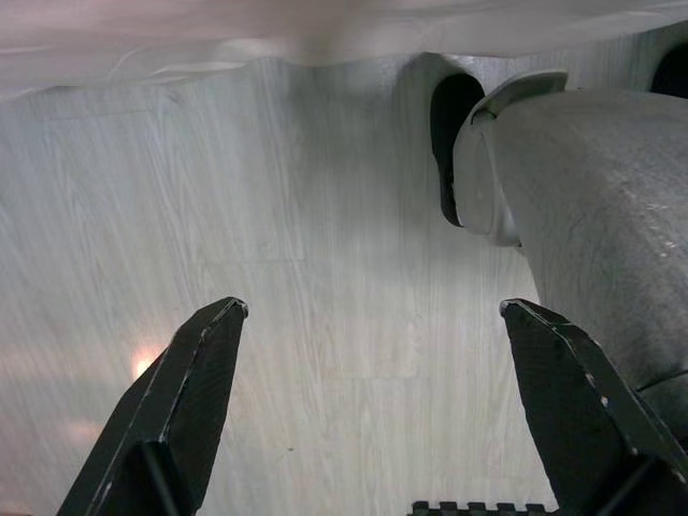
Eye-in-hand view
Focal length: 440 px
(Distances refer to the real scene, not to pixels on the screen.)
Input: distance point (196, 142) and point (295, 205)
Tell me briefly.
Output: Looks like 156 mm.
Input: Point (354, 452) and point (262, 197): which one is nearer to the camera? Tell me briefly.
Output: Point (262, 197) is closer to the camera.
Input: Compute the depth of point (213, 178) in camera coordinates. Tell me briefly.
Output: Approximately 608 mm.
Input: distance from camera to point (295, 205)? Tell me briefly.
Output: Point (295, 205) sits about 614 mm away.
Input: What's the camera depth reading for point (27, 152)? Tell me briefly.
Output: Its depth is about 621 mm.
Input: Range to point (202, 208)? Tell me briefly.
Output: About 627 mm from the camera.
